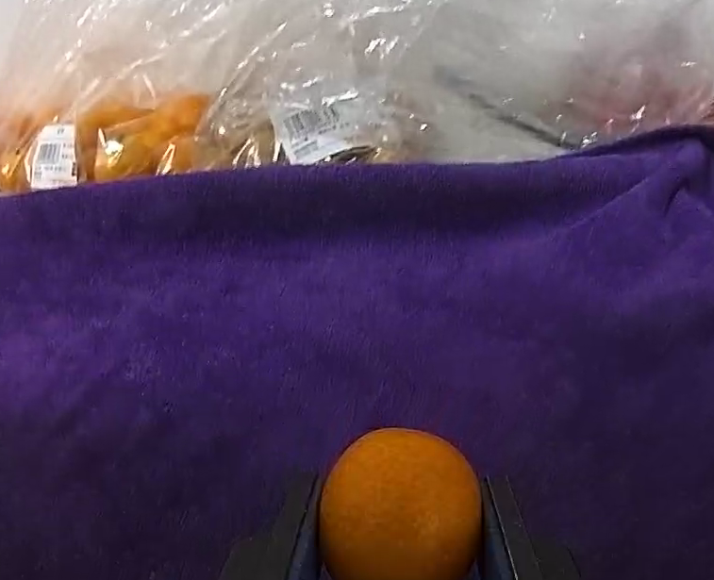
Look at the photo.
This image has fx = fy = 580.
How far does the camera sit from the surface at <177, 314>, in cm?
Approximately 20.8 cm
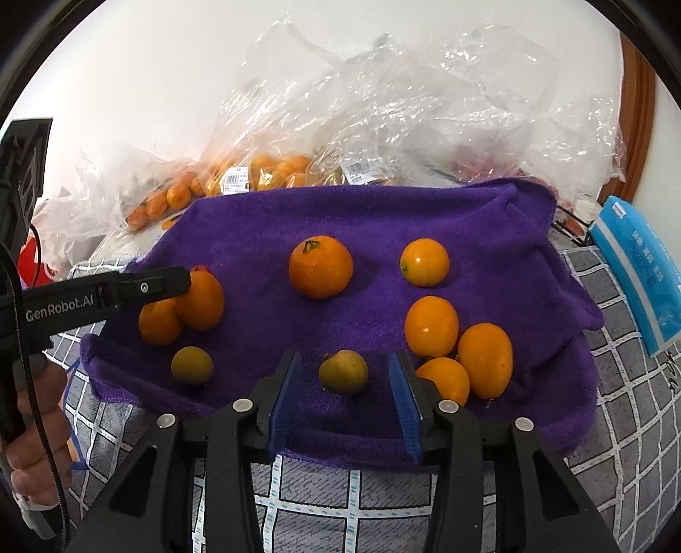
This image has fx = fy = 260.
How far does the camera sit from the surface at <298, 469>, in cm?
Approximately 11.4 cm
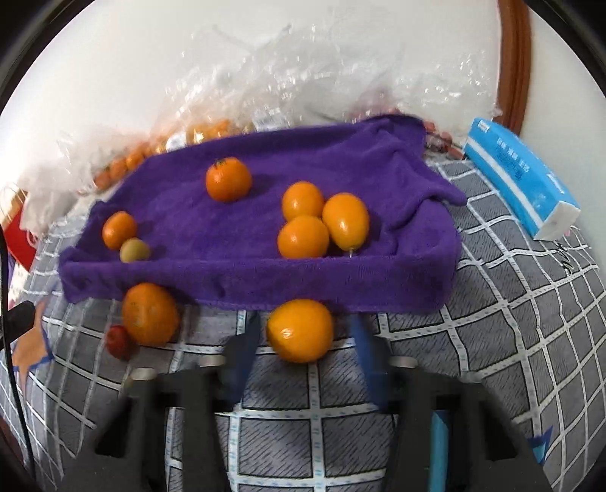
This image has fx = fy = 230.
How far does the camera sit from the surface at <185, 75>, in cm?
Approximately 24.8 cm
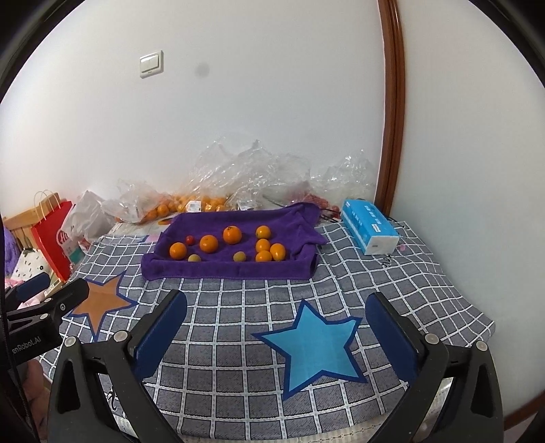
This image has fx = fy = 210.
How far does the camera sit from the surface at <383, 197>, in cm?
Approximately 70.6 cm
